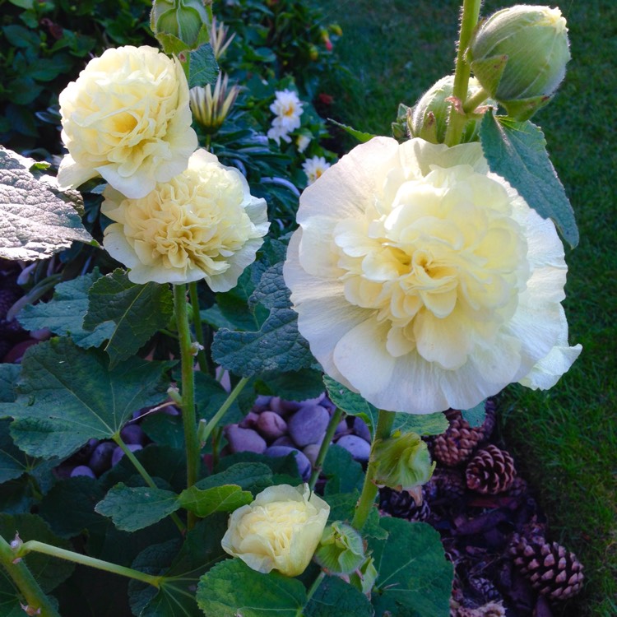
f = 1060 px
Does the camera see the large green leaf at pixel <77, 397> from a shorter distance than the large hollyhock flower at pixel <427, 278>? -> No.
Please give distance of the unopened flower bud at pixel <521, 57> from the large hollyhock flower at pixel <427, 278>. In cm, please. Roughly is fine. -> I get 9 cm.
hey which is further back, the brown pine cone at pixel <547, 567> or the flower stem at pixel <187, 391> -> The brown pine cone is more distant.
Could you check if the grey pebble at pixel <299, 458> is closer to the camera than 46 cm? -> No.
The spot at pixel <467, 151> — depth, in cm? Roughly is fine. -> 40 cm or so.
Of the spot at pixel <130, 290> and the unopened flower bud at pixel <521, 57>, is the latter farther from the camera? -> No.
